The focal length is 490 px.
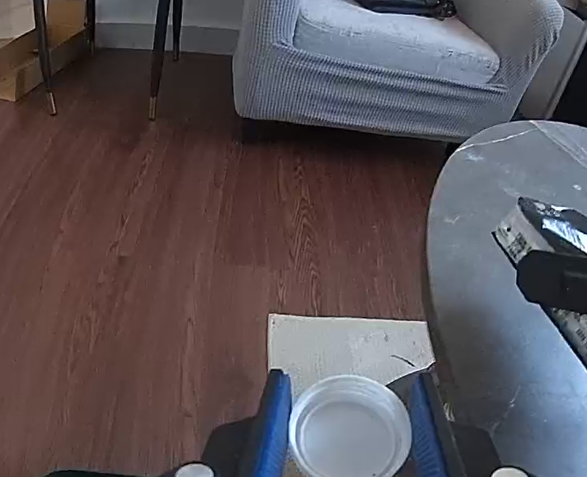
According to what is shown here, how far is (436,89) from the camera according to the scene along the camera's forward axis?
40.69 inches

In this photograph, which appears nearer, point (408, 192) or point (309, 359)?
point (309, 359)

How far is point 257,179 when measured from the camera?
3.648 feet

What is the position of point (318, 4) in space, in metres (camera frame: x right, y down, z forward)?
(0.044, -0.525, 1.003)

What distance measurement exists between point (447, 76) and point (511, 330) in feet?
3.089

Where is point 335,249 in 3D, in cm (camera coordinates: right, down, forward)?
(8.4, 2.3, 97.9)

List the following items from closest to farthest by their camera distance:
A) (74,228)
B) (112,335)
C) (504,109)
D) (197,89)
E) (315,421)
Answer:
(315,421), (112,335), (74,228), (504,109), (197,89)

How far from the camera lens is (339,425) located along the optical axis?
104mm

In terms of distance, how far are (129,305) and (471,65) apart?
0.872m

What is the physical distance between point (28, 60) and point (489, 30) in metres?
1.401

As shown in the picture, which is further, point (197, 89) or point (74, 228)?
point (197, 89)

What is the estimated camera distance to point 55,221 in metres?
0.924

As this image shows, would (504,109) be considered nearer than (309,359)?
No

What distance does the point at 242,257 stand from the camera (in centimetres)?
92.5

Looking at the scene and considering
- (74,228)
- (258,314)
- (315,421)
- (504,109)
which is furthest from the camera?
(504,109)

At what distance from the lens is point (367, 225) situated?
1.050 m

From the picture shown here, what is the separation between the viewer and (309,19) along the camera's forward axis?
93.6cm

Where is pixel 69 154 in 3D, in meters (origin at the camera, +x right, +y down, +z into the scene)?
(-0.549, -0.207, 1.086)

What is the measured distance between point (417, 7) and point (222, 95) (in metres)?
0.606

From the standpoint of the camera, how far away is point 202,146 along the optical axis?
1.177 metres

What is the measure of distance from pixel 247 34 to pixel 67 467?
863mm

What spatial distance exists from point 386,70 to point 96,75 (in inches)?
36.48

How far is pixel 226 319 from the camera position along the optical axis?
0.817 metres
